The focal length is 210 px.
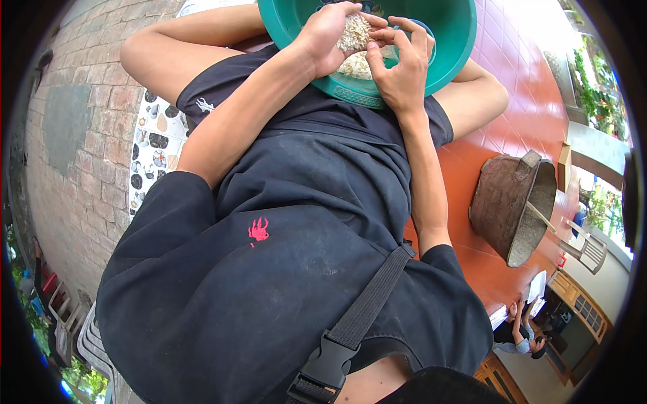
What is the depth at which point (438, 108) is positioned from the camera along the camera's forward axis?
0.998ft

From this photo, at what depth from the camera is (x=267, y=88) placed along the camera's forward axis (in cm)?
20.1

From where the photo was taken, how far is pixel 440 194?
313 millimetres

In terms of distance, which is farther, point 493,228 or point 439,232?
point 493,228

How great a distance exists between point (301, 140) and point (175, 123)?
0.489 metres

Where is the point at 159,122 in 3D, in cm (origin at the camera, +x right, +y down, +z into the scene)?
(-48.7, -23.7, 44.8)

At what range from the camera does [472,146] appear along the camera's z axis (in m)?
0.472

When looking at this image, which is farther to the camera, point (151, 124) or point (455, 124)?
point (151, 124)

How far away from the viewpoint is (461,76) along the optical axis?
30.8 centimetres

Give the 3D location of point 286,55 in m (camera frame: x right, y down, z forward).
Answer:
(-0.037, -0.153, 0.177)

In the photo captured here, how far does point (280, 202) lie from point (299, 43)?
178 millimetres

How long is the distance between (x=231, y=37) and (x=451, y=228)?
75.7cm

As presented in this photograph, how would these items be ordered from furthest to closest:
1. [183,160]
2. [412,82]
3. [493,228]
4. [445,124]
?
1. [493,228]
2. [445,124]
3. [183,160]
4. [412,82]

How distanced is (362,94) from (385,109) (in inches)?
1.80

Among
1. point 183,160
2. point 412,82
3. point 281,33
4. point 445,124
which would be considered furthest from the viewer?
point 445,124

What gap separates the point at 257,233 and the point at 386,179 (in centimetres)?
16.8

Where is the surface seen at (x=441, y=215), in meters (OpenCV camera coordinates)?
(0.213, 0.025, 0.324)

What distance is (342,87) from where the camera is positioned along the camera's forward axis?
0.246 meters

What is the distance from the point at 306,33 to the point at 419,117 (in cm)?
18.2

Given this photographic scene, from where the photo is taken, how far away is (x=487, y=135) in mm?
472

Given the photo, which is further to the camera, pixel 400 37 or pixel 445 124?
pixel 445 124

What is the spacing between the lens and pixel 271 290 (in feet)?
0.472

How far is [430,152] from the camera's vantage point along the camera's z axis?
0.279 metres
